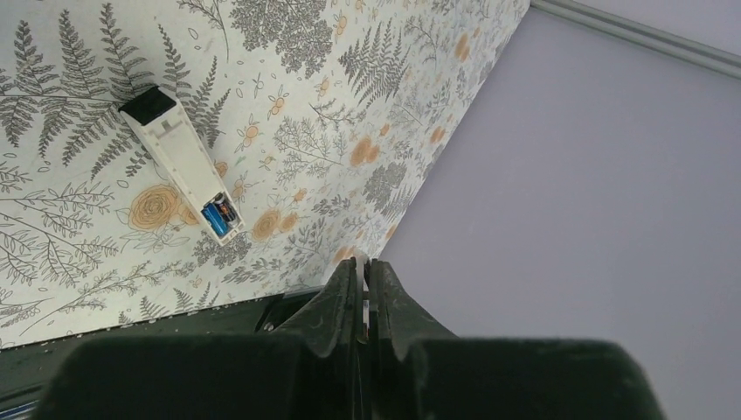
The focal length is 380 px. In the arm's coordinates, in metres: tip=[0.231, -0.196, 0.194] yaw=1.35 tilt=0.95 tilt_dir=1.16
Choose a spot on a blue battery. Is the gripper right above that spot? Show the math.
Blue battery: at (209, 210)
Where the gripper would land: (100, 79)
Offset right in the image ≈ 0.002 m
Offset up in the image ≈ -0.117 m
Image right, in the arm's axes = (cos(yaw), sin(yaw)) = (cos(1.35), sin(1.35)) = (0.219, 0.976)
Image up, in the arm's axes = (-sin(yaw), cos(yaw)) = (-0.976, 0.219)
Move = offset right × image right + offset up × image up = 0.002 × (0.219, 0.976) + (-0.117) × (-0.976, 0.219) = (0.115, -0.024) m
Goal = tip + move = (0.231, -0.196) + (0.115, -0.024) = (0.346, -0.220) m
Length of the move = √(0.115² + (-0.024)²) = 0.117 m
Lined up (within 0.02 m)? 0.117 ≥ 0.02, so no
